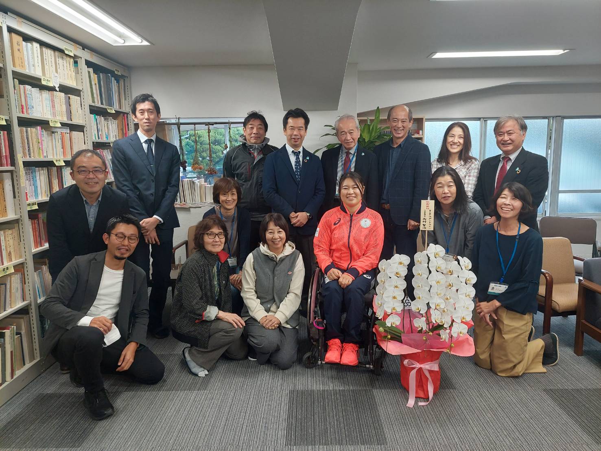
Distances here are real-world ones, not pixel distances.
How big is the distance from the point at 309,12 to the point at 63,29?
85.7 inches

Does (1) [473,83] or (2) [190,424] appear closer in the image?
(2) [190,424]

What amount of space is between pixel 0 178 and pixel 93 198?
1.79ft

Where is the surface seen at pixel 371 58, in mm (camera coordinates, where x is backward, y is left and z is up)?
(-4348, -823, 1945)

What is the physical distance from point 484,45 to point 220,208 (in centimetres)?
322

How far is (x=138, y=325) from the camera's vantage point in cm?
239

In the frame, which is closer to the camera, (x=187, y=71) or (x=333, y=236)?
(x=333, y=236)

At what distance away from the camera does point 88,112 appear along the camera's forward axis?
3.51m

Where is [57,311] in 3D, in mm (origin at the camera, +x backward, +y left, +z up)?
(-2164, 1405, -498)

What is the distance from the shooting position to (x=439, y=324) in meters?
2.16

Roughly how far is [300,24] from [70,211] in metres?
1.99

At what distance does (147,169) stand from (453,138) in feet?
8.19

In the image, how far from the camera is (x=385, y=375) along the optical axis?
8.18 ft

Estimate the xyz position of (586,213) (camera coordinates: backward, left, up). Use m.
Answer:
(-5.79, -4.42, 0.18)

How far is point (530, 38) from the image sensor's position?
3.69 metres

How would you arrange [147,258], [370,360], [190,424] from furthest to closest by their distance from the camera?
[147,258]
[370,360]
[190,424]

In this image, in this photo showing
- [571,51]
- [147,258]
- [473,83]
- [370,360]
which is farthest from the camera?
[473,83]

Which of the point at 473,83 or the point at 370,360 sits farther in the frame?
the point at 473,83

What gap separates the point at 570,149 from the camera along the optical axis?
5.71 meters

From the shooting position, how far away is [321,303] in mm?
2672

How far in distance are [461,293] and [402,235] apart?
3.76 ft

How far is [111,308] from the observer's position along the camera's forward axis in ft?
7.70

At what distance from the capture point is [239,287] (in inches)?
114
